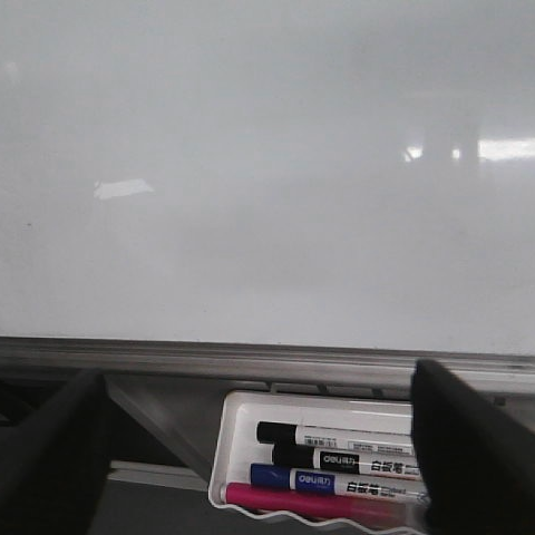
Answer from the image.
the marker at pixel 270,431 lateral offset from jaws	right by 1.2 cm
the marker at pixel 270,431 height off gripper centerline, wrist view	down by 20.2 cm
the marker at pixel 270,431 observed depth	41.9 cm
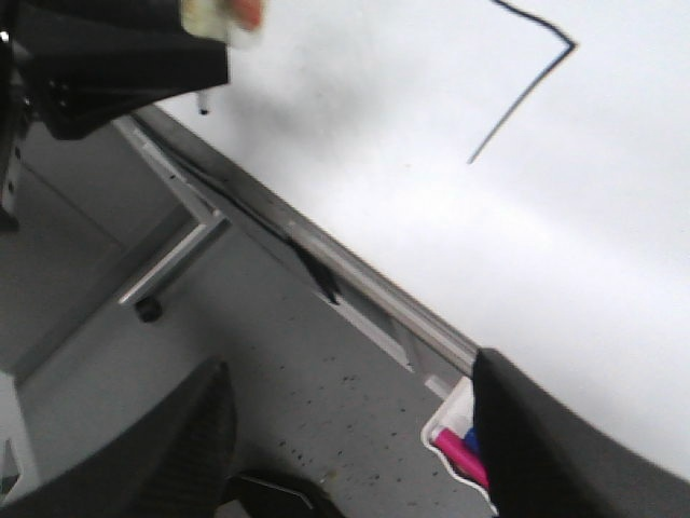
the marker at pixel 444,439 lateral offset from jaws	right by 7.8 cm
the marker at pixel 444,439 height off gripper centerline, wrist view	down by 21.6 cm
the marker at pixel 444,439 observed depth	41.6 cm
